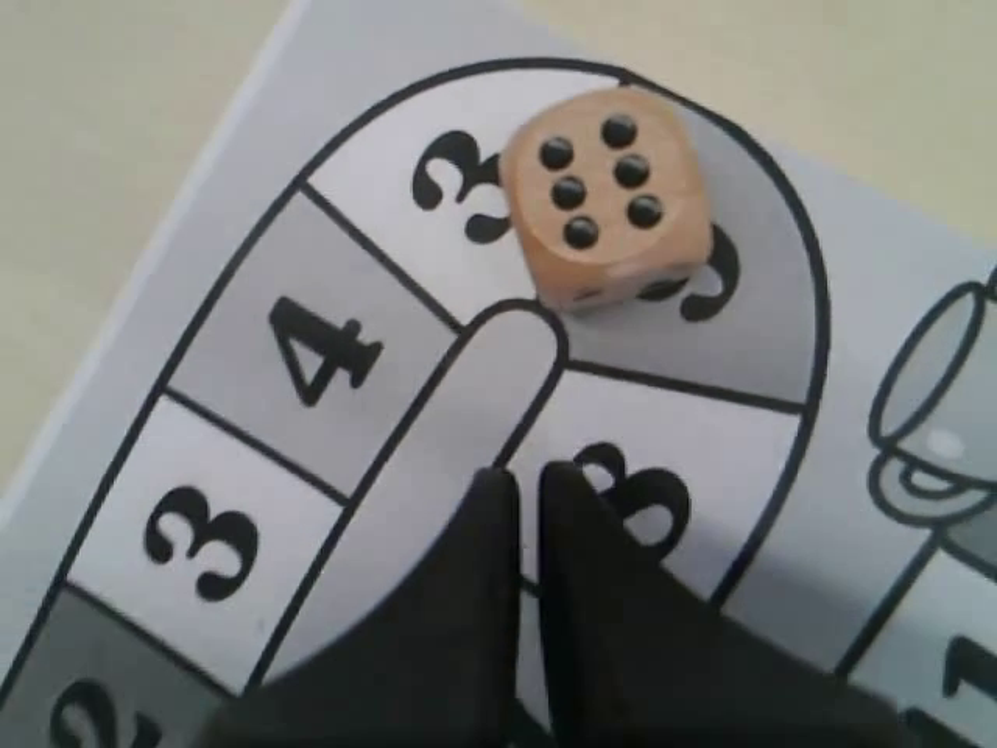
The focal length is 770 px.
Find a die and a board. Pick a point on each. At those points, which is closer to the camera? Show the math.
Die: pixel (603, 187), depth ≈ 11.8 cm
Board: pixel (359, 351), depth ≈ 15.3 cm
Compare the depths: 11.8 < 15.3
Closer to the camera: die
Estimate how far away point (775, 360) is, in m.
0.140
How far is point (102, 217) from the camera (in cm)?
16.4
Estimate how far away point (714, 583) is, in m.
0.139
